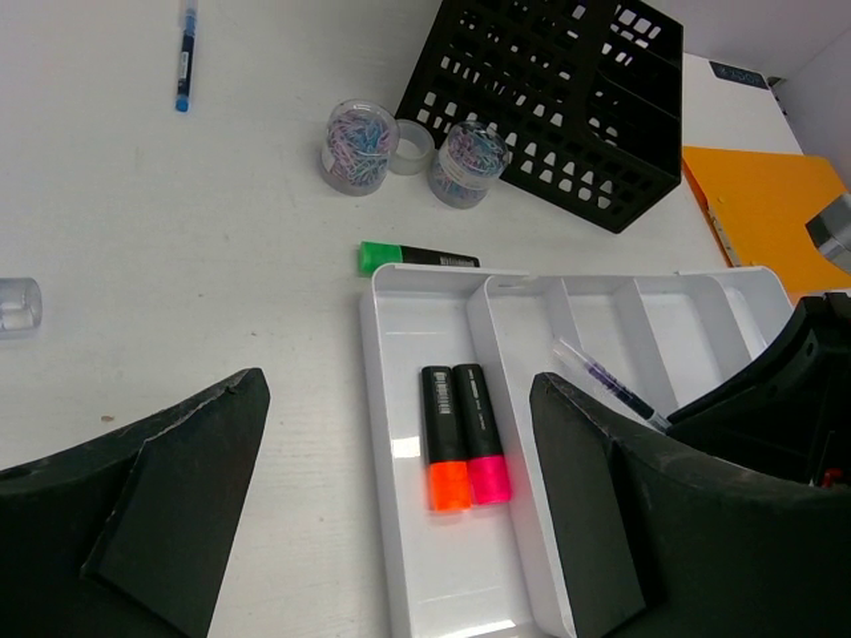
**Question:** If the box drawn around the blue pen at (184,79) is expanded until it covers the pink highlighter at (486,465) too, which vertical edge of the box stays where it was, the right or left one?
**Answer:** left

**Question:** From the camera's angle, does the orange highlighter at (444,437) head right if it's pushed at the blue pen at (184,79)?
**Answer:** no

